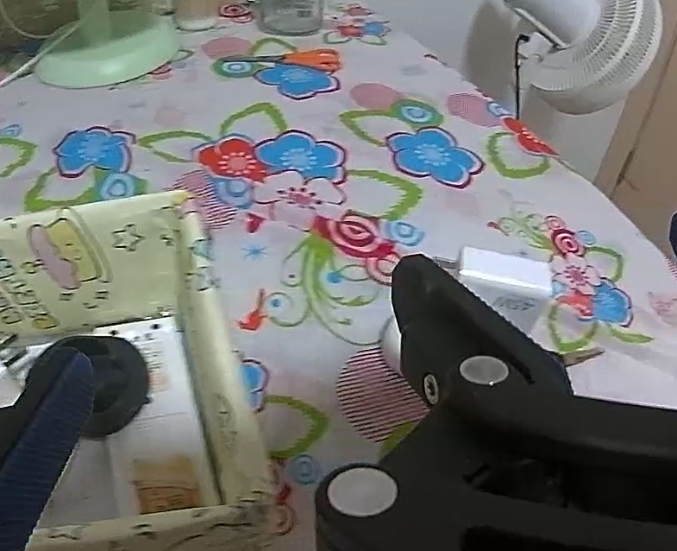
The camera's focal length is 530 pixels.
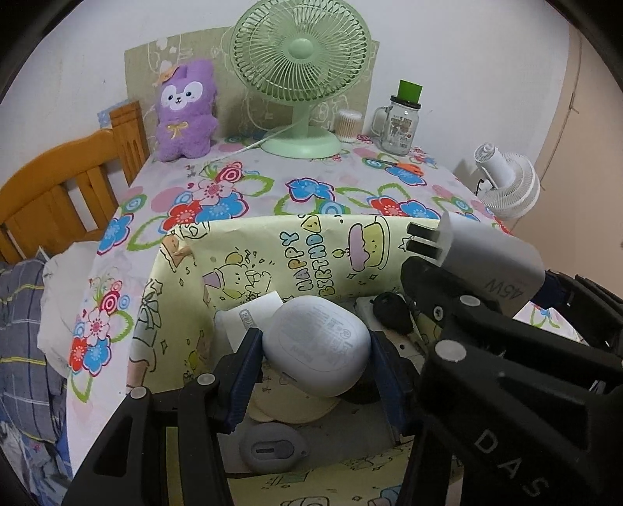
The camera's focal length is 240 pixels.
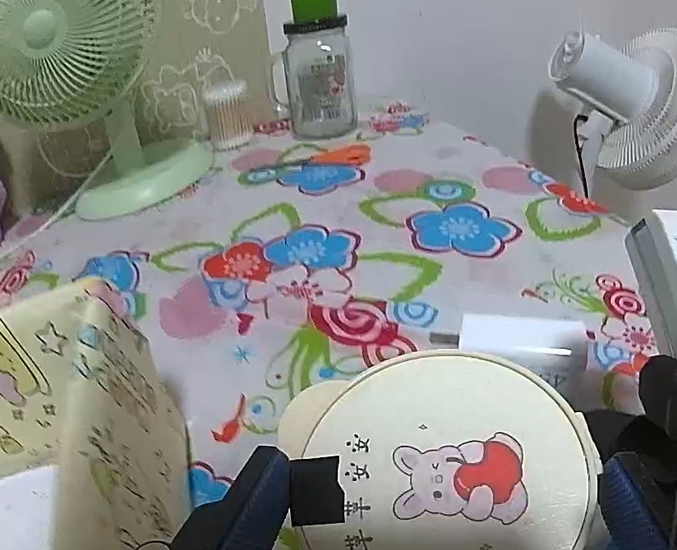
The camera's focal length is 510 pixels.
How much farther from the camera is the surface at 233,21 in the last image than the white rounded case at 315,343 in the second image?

50 cm

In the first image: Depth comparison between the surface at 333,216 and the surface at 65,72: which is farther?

the surface at 65,72

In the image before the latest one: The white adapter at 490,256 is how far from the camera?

approx. 8 cm

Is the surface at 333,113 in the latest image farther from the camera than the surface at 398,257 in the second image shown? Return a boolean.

true

